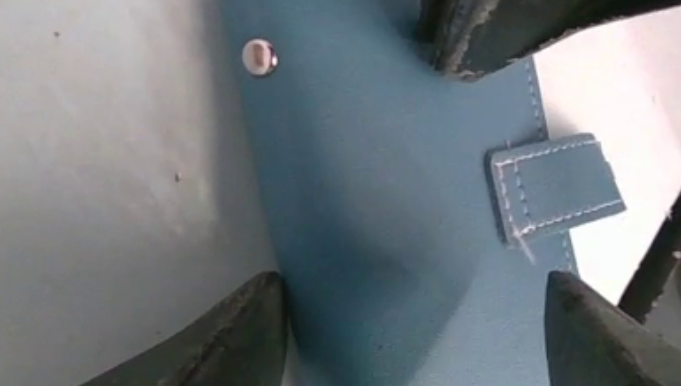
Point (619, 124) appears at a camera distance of 9 inches.
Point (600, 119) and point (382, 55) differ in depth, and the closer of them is point (382, 55).
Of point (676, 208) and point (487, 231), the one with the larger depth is point (676, 208).
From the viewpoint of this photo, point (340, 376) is 6 inches away.
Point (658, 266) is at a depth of 10 inches.
